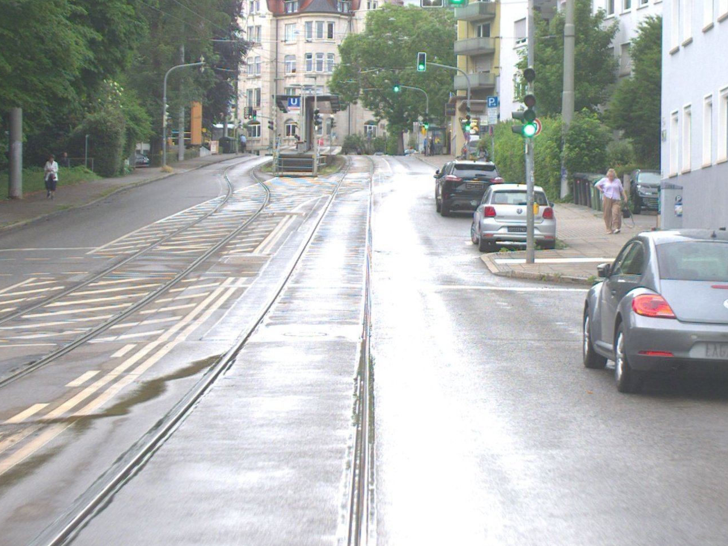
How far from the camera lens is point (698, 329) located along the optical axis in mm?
16867

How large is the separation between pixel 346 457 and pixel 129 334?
11.5 m

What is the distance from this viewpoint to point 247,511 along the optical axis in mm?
10344

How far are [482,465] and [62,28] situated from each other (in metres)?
44.6

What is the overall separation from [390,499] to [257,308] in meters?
16.9

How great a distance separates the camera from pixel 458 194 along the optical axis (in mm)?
57662

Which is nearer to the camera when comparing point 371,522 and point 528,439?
point 371,522

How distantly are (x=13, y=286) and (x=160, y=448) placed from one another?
1977 cm

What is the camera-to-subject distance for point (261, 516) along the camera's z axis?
1011 centimetres

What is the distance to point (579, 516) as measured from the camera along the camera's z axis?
10.3m

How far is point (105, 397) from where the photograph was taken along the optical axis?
1666 cm

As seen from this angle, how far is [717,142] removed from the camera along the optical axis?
4134 centimetres

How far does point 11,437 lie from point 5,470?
1470 millimetres

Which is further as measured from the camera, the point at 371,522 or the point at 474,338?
the point at 474,338

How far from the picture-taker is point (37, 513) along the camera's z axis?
10132 mm

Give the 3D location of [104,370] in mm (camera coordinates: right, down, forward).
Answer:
(-2534, 945, 18987)

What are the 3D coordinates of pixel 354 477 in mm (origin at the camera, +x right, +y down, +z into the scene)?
(-58, 1217, 11668)

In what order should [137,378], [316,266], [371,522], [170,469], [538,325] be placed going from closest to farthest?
[371,522]
[170,469]
[137,378]
[538,325]
[316,266]

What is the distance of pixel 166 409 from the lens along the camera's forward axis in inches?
619

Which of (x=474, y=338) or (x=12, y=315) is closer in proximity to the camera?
(x=474, y=338)

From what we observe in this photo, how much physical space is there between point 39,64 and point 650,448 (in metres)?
44.6

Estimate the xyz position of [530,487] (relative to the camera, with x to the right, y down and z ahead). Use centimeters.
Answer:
(98, 125, 1145)

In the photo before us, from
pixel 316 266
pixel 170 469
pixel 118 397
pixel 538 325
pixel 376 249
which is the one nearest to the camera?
pixel 170 469
